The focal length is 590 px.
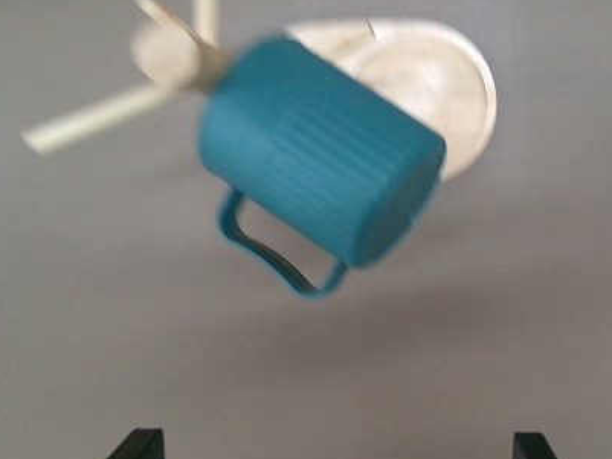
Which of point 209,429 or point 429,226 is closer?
point 429,226

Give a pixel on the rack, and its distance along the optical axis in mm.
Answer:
(466,99), 491 mm

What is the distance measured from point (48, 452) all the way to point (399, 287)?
36.9 cm

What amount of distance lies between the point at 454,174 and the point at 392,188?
0.926 ft

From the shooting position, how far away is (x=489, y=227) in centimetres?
51.5

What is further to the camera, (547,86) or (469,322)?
(469,322)

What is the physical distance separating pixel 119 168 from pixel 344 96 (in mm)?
337

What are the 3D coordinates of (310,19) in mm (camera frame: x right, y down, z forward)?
(5, -179, 503)

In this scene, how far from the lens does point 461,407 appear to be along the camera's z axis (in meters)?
0.545

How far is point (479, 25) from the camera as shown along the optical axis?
1.598 feet

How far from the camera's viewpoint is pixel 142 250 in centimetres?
55.3

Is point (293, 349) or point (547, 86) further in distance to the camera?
point (293, 349)

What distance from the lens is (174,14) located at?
510 millimetres

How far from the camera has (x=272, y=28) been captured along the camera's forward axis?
0.508 meters

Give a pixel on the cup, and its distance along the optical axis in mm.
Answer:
(321, 153), 249 mm

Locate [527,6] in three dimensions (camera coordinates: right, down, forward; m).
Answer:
(0.188, -0.190, 0.480)

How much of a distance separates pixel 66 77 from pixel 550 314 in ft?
1.566

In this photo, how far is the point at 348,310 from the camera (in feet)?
1.775

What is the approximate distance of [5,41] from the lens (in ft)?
1.752
